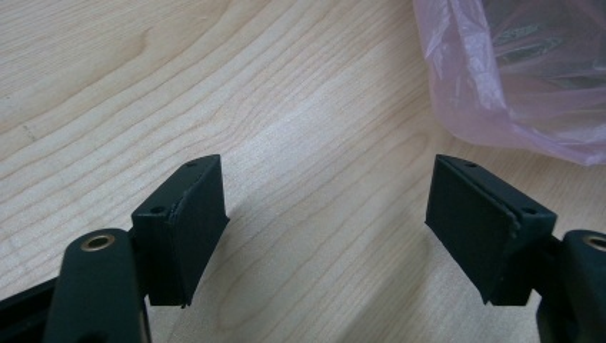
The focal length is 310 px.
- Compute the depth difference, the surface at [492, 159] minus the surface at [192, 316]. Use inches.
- 1.2 inches, approximately.
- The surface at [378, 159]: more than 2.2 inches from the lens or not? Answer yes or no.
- Yes
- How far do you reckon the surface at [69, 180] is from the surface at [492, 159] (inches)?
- About 6.3 inches apart.
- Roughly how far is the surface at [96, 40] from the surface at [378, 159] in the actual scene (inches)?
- The distance is about 5.6 inches.
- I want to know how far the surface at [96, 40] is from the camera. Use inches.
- 5.7 inches, roughly.
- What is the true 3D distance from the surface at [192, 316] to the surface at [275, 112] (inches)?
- It comes to 3.2 inches.
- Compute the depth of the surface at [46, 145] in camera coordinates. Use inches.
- Its depth is about 4.6 inches.
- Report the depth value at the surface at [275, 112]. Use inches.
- Depth: 5.1 inches.
